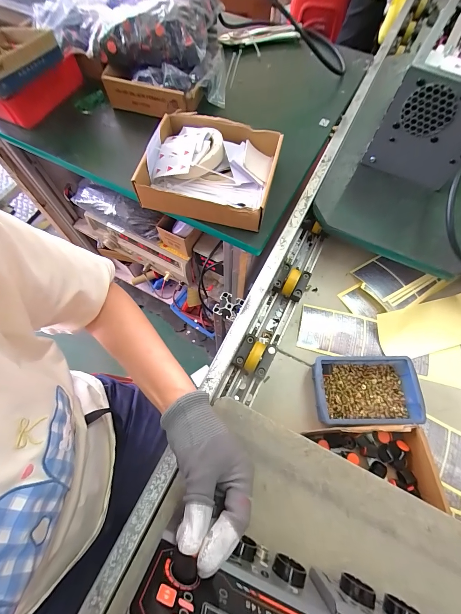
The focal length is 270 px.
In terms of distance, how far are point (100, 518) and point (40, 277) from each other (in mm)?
342

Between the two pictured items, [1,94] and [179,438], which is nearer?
[179,438]

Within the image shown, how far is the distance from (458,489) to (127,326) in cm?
50.4

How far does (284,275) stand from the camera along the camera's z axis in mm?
458

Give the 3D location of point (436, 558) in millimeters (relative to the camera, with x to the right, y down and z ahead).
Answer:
(226, 275, 300)

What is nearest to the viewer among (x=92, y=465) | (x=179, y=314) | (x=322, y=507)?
(x=322, y=507)

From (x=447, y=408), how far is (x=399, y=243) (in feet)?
0.89

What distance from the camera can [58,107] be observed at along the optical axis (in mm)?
561

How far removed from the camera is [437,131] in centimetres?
42.1

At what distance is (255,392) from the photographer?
1.328ft

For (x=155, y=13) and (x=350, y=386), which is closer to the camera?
(x=350, y=386)

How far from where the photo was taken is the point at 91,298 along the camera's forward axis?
0.964 feet

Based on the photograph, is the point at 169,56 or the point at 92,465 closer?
the point at 92,465

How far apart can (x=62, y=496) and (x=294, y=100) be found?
77.2cm

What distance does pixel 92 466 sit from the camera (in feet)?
1.20

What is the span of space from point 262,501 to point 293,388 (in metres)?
0.17

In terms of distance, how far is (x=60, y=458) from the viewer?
9.51 inches

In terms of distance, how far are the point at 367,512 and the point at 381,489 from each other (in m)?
0.03

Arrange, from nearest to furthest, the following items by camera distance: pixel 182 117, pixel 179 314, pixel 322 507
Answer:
pixel 322 507 → pixel 182 117 → pixel 179 314

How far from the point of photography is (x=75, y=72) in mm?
573

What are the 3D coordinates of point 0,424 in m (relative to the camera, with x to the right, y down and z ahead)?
(-0.168, 0.086, 0.201)

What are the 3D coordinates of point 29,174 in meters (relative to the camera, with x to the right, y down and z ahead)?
(-0.536, -0.354, 0.730)

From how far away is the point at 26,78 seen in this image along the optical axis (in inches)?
18.64
